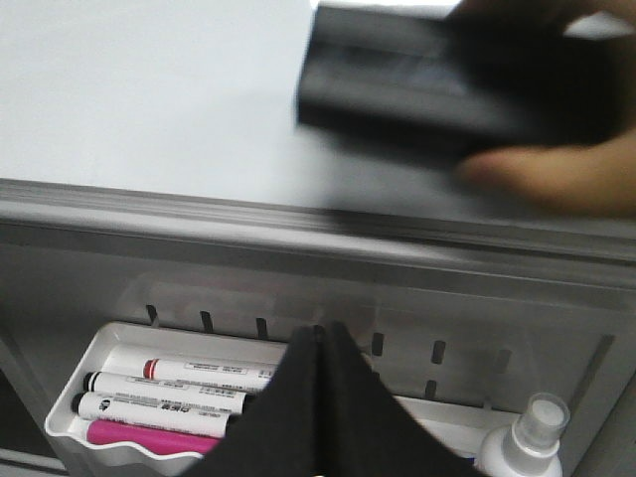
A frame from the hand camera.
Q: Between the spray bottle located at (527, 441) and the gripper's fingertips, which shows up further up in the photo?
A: In the photo, the gripper's fingertips appear further up.
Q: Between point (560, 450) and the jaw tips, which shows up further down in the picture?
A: In the picture, point (560, 450) appears further down.
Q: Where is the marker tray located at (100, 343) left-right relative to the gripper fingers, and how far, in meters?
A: For the marker tray located at (100, 343): 0.153 meters left.
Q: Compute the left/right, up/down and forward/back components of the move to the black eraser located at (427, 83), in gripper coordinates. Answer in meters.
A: Measured from the fingertips in the gripper frame, the black eraser located at (427, 83) lies 0.034 meters right, 0.059 meters up and 0.063 meters forward.
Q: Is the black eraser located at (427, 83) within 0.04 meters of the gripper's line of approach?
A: No.
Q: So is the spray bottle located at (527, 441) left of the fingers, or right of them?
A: Right, I think.
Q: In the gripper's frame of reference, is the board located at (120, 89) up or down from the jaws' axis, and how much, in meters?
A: The gripper's vertical error to the board located at (120, 89), expressed in its own frame, is 0.049 meters up.
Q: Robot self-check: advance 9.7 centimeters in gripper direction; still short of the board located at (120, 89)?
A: Yes.
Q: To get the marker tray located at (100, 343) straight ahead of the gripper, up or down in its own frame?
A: For pointing at the marker tray located at (100, 343), the required vertical shift in the gripper frame is down.
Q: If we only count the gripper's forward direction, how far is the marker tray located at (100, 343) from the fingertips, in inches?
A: Approximately 7.8 inches.
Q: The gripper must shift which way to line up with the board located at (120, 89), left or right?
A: Left, I think.
